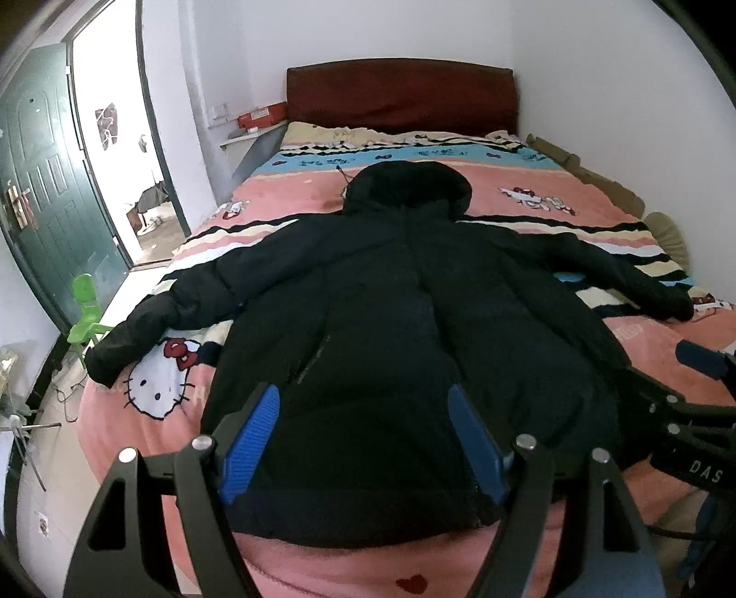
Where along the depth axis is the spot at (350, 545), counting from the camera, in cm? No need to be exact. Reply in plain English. In camera coordinates, the spot at (350, 545) has a depth of 16 centimetres.
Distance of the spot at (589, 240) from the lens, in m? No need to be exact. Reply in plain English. Along the camera's viewing axis, the spot at (589, 240) is 0.57 metres out.
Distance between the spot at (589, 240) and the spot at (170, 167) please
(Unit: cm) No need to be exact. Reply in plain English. Measured in 3D, the distance from the spot at (589, 240) to the spot at (170, 167) is 180 centimetres.
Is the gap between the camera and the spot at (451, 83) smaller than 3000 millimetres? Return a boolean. true
